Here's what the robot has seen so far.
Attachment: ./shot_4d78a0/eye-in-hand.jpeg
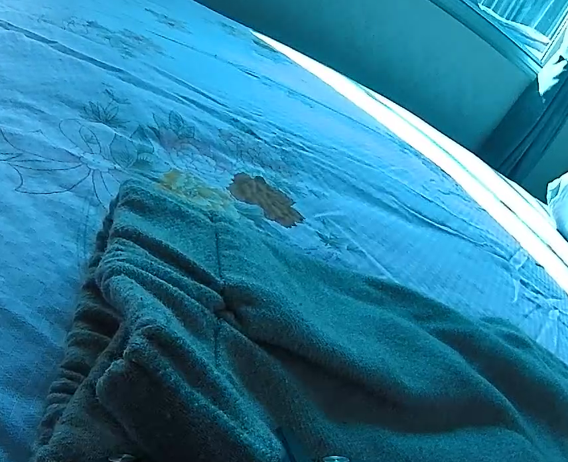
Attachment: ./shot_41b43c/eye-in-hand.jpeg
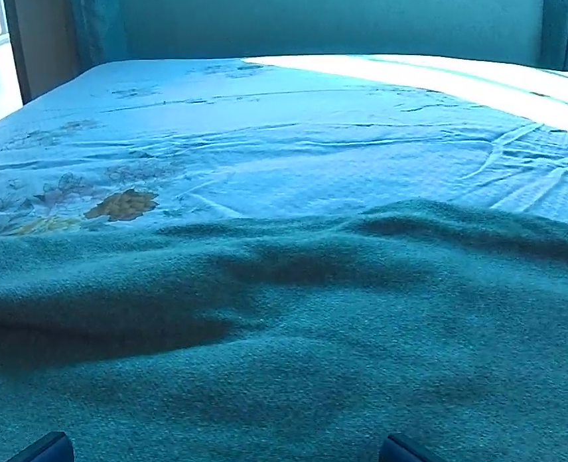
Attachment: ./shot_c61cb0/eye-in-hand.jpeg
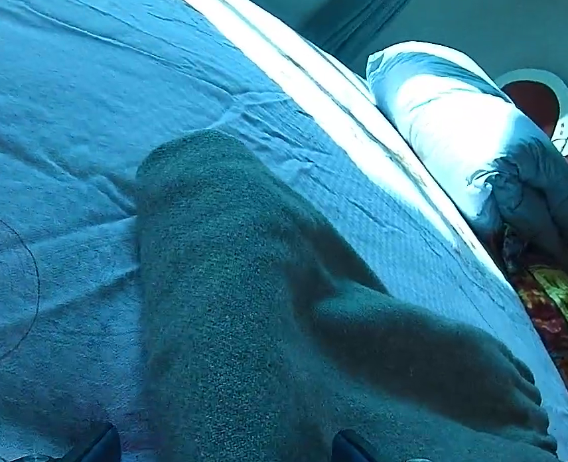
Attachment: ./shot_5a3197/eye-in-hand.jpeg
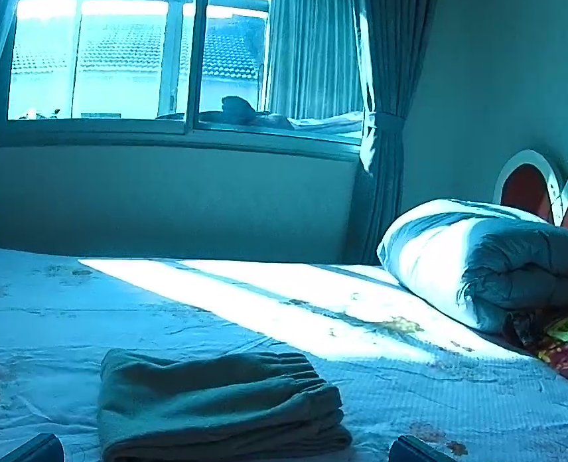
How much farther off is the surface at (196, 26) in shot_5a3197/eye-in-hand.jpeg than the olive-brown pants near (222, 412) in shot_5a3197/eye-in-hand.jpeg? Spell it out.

One thousand four hundred thirty-one millimetres.

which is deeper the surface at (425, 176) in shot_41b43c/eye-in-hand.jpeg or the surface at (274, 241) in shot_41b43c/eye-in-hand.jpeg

The surface at (425, 176) in shot_41b43c/eye-in-hand.jpeg.

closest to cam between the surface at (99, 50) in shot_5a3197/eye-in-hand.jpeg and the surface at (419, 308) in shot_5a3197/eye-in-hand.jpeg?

The surface at (419, 308) in shot_5a3197/eye-in-hand.jpeg.

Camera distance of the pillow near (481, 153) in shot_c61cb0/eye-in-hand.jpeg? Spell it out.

Eight hundred sixty-eight millimetres.

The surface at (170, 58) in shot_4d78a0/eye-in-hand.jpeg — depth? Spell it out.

Five hundred forty millimetres.

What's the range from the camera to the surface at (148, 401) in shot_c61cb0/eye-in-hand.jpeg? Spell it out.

One hundred thirty-seven millimetres.

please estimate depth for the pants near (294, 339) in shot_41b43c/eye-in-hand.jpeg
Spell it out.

Two hundred millimetres.

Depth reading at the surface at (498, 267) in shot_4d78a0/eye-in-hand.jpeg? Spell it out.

Five hundred thirty-seven millimetres.

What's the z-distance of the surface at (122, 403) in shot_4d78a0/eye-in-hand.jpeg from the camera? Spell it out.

One hundred eight millimetres.

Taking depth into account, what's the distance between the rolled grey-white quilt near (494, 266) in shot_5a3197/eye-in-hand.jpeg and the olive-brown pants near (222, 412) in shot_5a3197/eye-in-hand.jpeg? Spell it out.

Seven hundred eighty-four millimetres.

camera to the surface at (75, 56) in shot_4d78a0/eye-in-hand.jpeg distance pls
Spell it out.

Three hundred ninety-two millimetres.

